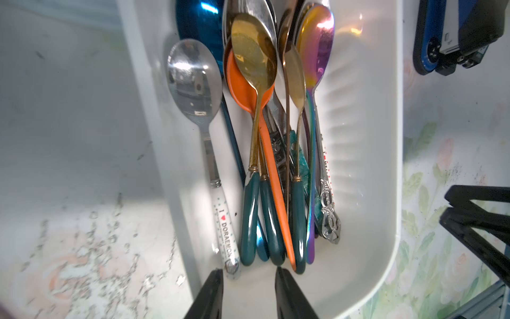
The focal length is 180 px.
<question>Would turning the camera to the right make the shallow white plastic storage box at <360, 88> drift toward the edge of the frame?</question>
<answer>No.</answer>
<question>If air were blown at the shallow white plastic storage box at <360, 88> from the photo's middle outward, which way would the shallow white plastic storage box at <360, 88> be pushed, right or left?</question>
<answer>Right.</answer>
